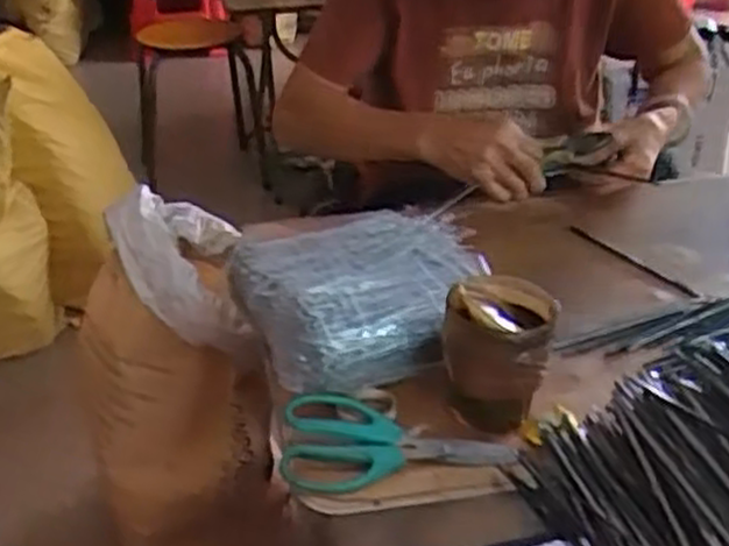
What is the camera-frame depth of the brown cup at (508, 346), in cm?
72.4
